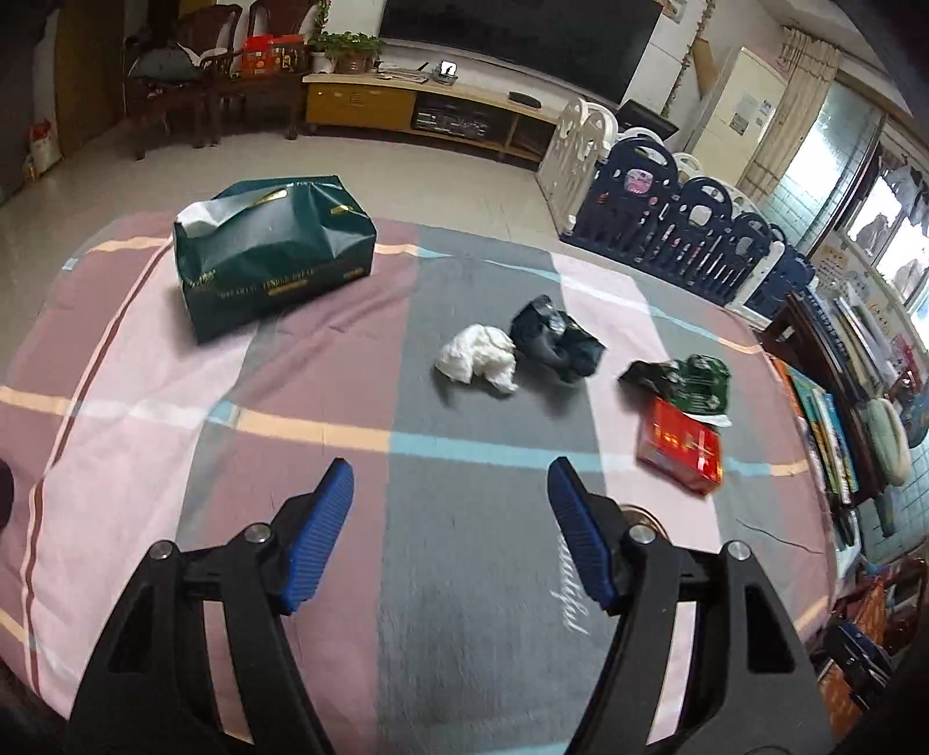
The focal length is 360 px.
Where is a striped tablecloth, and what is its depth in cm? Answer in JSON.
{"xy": [465, 581], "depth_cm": 17.6}
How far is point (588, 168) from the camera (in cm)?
120.1
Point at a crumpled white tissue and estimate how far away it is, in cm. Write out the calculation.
Position in the image: (479, 359)
Edges: (442, 347), (516, 364)
Apparent size = sqrt((516 - 442)^2 + (364 - 347)^2) = 76 px
Actual size: about 5.4 cm
Depth = focal length * actual size / apparent size = 360 * 5.4 / 76 = 25.6 cm
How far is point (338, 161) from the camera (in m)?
1.499
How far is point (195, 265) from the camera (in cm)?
18.5
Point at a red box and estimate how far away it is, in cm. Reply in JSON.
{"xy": [680, 448], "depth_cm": 24.3}
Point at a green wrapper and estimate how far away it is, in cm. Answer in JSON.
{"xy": [691, 381], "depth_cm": 28.4}
